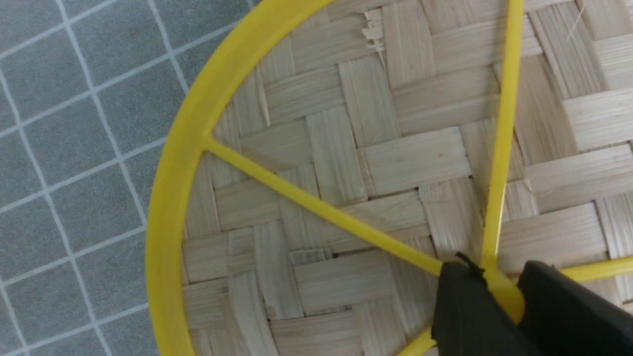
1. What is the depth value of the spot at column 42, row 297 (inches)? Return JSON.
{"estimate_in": 9.6}
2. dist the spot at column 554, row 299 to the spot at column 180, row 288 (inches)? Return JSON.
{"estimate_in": 4.4}
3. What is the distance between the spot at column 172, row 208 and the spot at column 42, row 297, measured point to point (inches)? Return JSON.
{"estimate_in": 5.8}
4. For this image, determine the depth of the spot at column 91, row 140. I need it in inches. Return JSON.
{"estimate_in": 9.4}
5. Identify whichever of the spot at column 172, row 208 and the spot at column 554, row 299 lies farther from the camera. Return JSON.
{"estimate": "spot at column 172, row 208"}
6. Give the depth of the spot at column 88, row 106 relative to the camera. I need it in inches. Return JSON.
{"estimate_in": 9.4}
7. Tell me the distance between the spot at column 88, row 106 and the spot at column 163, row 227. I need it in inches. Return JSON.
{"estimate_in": 5.0}
